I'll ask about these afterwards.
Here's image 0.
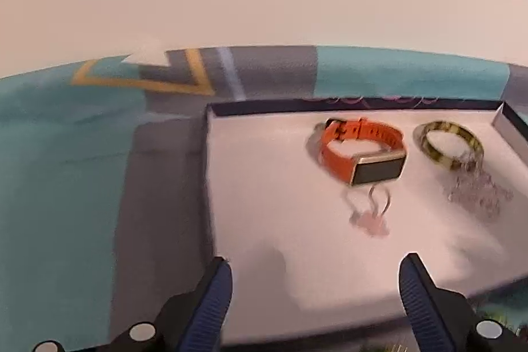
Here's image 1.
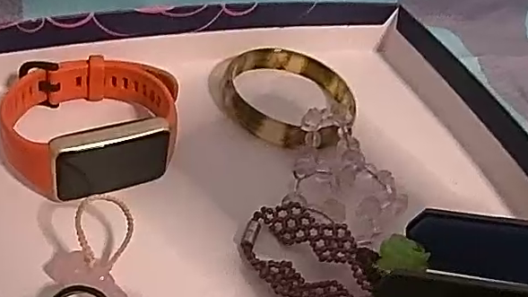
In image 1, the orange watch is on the left.
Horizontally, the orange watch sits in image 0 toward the right.
